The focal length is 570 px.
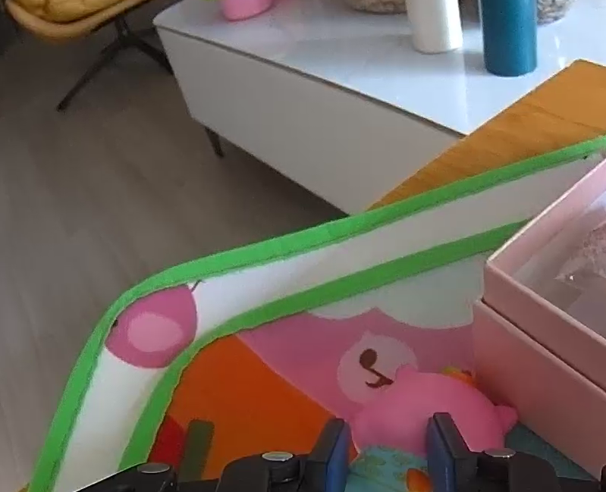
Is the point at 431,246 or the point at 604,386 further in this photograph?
the point at 431,246

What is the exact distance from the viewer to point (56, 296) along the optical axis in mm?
1191

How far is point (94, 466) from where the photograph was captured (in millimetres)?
212

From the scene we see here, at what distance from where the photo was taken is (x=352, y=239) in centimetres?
27.1

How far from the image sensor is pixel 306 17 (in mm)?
881

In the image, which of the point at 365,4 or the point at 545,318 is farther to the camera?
the point at 365,4

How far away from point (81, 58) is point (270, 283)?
2.553 meters

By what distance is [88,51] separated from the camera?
8.109 ft

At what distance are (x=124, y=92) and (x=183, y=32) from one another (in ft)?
3.342

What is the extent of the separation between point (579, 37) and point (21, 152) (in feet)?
5.998

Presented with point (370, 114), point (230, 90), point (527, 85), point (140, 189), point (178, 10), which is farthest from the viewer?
point (140, 189)

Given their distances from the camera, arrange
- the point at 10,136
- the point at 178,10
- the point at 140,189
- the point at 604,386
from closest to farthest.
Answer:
the point at 604,386 < the point at 178,10 < the point at 140,189 < the point at 10,136

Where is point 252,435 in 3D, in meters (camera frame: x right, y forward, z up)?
(-0.020, 0.208, -0.072)

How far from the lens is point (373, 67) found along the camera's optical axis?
685 mm

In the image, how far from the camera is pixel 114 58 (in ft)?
7.375

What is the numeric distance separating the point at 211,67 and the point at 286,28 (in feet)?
0.617

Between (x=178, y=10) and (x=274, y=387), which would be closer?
(x=274, y=387)

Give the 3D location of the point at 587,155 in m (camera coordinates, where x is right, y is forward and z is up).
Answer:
(0.157, 0.287, 0.053)

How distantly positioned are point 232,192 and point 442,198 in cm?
102.3

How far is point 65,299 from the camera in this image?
117.5 cm

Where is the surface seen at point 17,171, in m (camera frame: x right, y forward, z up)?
(-0.981, 1.754, 0.265)

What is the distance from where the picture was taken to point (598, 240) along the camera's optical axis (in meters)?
0.166

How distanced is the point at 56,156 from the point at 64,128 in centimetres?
19.8
